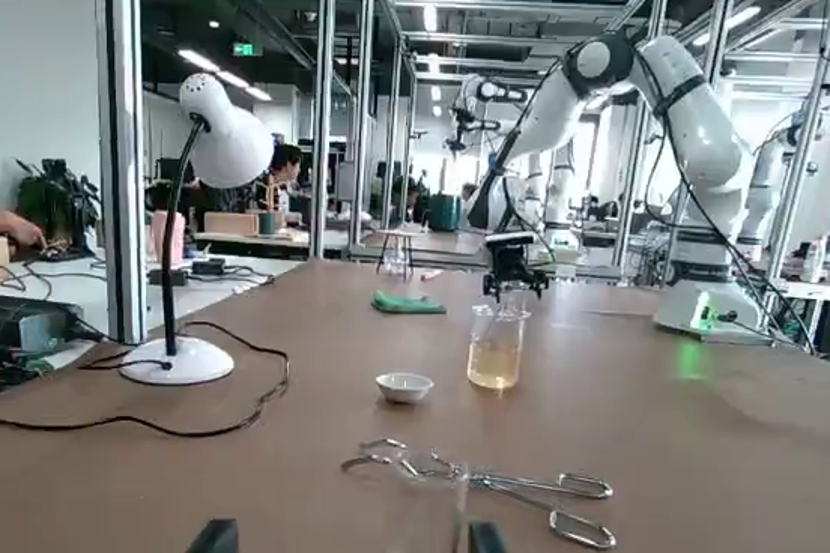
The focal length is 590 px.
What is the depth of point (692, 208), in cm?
118.9
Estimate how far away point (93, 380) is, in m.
0.691
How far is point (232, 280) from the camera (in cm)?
150.9
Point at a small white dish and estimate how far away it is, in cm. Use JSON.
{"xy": [402, 388], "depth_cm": 67.4}
